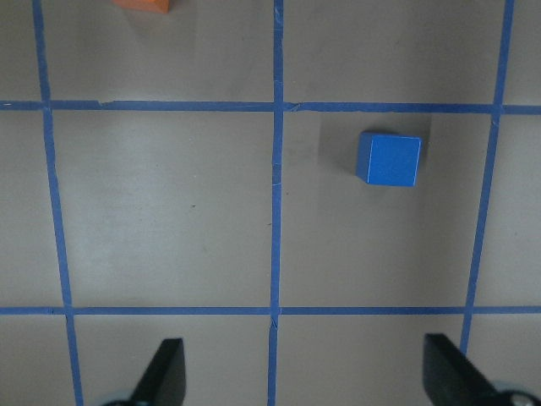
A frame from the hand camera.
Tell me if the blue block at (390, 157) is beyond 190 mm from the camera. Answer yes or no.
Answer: Yes.
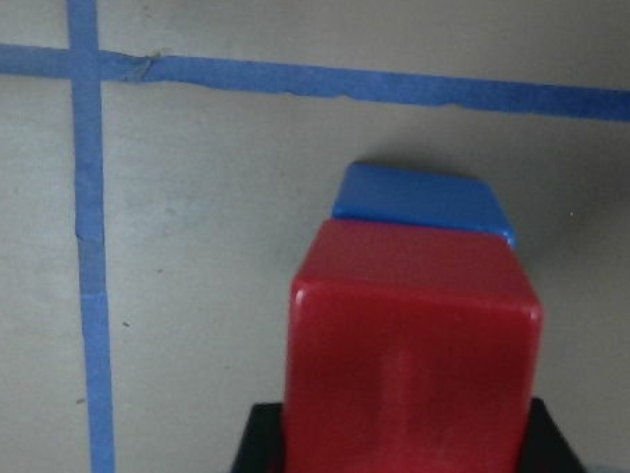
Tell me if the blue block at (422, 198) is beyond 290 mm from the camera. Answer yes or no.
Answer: No.
